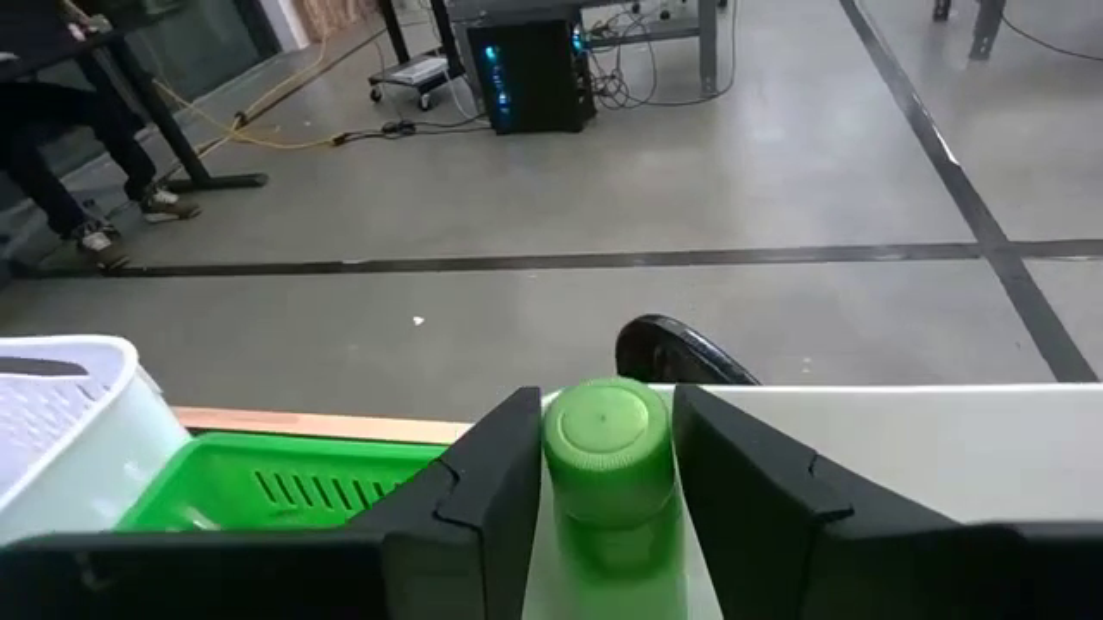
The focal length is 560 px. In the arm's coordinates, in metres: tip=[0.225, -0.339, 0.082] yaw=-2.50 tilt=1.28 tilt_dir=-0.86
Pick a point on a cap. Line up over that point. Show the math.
Cap: at (604, 515)
Spot straight below the gripper: (616, 404)
Gap right in the image: about -0.004 m
Gap up in the image: about -0.021 m
Image right, in the arm's axes = (cos(yaw), sin(yaw)) = (cos(-2.50), sin(-2.50)) = (-0.801, -0.598)
Image up, in the arm's axes = (-sin(yaw), cos(yaw)) = (0.598, -0.801)
Move = gap right * image right + gap up * image up = -0.004 * (-0.801, -0.598) + (-0.021) * (0.598, -0.801) = (-0.009, 0.019) m
Target = tip + move = (0.225, -0.339) + (-0.009, 0.019) = (0.216, -0.320) m
Length of the move = sqrt((-0.009)^2 + 0.019^2) = 0.021 m
Already lined up (within 0.02 m)? 0.021 >= 0.02, so no
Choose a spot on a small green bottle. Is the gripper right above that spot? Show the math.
Small green bottle: at (604, 452)
Spot straight below the gripper: (616, 404)
Gap right in the image: about -0.002 m
Gap up in the image: about -0.016 m
Image right, in the arm's axes = (cos(yaw), sin(yaw)) = (cos(-2.50), sin(-2.50)) = (-0.801, -0.598)
Image up, in the arm's axes = (-sin(yaw), cos(yaw)) = (0.598, -0.801)
Move = gap right * image right + gap up * image up = -0.002 * (-0.801, -0.598) + (-0.016) * (0.598, -0.801) = (-0.008, 0.014) m
Target = tip + move = (0.225, -0.339) + (-0.008, 0.014) = (0.217, -0.325) m
Length of the move = sqrt((-0.008)^2 + 0.014^2) = 0.016 m
Lined up (within 0.02 m)? 0.016 < 0.02, so yes
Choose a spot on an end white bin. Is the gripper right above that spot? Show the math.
End white bin: at (87, 448)
Spot straight below the gripper: (616, 404)
Gap right in the image: about -0.137 m
Gap up in the image: about 0.015 m (as if seen from straight overhead; perspective puts the point's pixel below the landing spot)
Image right, in the arm's axes = (cos(yaw), sin(yaw)) = (cos(-2.50), sin(-2.50)) = (-0.801, -0.598)
Image up, in the arm's axes = (-sin(yaw), cos(yaw)) = (0.598, -0.801)
Move = gap right * image right + gap up * image up = -0.137 * (-0.801, -0.598) + 0.015 * (0.598, -0.801) = (0.119, 0.070) m
Target = tip + move = (0.225, -0.339) + (0.119, 0.070) = (0.344, -0.269) m
Length of the move = sqrt(0.119^2 + 0.070^2) = 0.138 m
Lined up (within 0.02 m)? 0.138 >= 0.02, so no
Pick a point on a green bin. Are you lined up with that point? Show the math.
Green bin: at (276, 483)
Spot straight below the gripper: (616, 404)
Gap right in the image: about -0.113 m
Gap up in the image: about 0.029 m (as if seen from straight overhead; perspective puts the point's pixel below the landing spot)
Image right, in the arm's axes = (cos(yaw), sin(yaw)) = (cos(-2.50), sin(-2.50)) = (-0.801, -0.598)
Image up, in the arm's axes = (-sin(yaw), cos(yaw)) = (0.598, -0.801)
Move = gap right * image right + gap up * image up = -0.113 * (-0.801, -0.598) + 0.029 * (0.598, -0.801) = (0.108, 0.044) m
Target = tip + move = (0.225, -0.339) + (0.108, 0.044) = (0.333, -0.295) m
Length of the move = sqrt(0.108^2 + 0.044^2) = 0.117 m
Lined up (within 0.02 m)? 0.117 >= 0.02, so no
